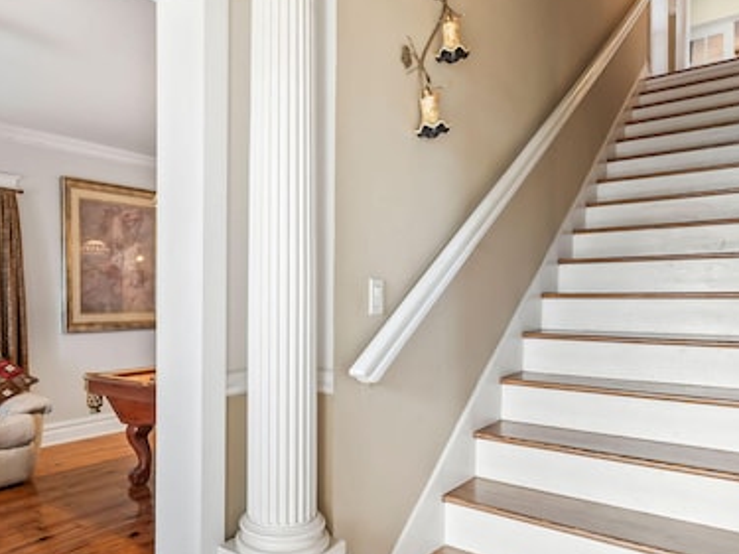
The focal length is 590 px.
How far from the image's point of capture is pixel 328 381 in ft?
5.05

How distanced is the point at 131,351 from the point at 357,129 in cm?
440

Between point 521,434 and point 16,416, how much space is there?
10.3 ft

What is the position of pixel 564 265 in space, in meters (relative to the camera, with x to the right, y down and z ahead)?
(0.93, -0.05, 2.96)

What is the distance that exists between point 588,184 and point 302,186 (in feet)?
8.26

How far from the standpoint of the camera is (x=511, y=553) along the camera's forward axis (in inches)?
73.0

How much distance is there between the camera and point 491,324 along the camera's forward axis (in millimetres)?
2373

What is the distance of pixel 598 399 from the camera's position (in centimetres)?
219

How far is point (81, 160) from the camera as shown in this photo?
4.95 m

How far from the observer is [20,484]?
3.53 metres

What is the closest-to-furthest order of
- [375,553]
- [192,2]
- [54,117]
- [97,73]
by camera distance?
1. [192,2]
2. [375,553]
3. [97,73]
4. [54,117]

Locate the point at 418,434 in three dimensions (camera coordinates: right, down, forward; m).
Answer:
(0.15, 0.51, 1.88)

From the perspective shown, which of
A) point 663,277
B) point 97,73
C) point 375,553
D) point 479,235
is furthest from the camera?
point 97,73

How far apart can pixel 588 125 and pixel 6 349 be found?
14.3 feet

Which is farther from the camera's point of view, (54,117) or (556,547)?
(54,117)

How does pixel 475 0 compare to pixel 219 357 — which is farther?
pixel 475 0

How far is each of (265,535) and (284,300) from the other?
1.83 ft

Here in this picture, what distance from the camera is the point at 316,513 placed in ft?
4.77

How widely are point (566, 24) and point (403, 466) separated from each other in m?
2.65

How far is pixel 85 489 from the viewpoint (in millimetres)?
3490

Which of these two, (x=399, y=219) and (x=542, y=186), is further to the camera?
(x=542, y=186)

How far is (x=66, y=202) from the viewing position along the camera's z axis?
4.77 meters

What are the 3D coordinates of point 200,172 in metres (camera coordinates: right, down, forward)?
(-0.40, -0.25, 1.36)
